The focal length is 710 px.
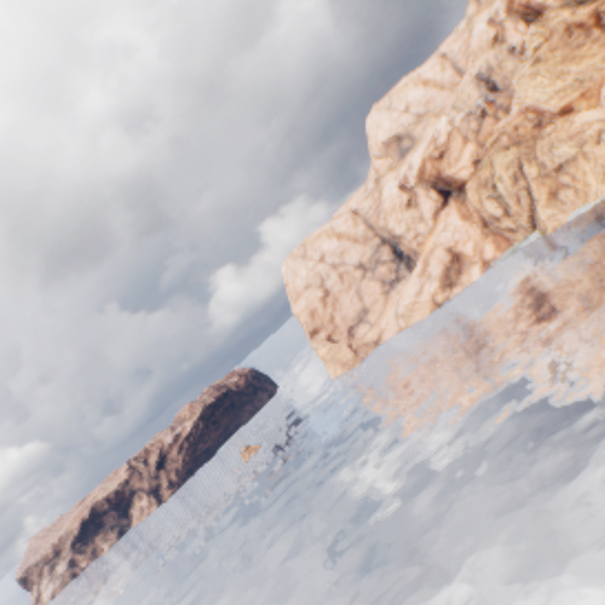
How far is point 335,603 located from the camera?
60961mm

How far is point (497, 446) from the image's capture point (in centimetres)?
6770

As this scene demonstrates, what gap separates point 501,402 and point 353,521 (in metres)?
20.3

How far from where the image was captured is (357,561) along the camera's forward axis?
216 ft

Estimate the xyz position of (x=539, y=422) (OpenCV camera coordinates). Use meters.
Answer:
(21.43, 11.42, 66.11)

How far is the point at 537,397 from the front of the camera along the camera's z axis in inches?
2814

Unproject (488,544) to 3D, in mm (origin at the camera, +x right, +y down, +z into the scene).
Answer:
(14132, 18513, 52728)

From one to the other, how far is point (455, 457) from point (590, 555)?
95.0 feet

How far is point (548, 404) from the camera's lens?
68.2 m

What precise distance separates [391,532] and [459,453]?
38.1 ft

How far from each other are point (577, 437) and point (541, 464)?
3413 millimetres

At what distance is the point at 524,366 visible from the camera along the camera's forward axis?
82.0m

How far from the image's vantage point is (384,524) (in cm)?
6958

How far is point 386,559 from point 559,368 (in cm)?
2696

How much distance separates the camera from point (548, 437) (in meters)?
62.0

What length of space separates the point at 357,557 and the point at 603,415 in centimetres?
2542

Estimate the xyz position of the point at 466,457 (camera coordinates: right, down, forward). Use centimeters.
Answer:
(1613, 1576, 7038)

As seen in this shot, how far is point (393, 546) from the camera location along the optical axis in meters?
63.6
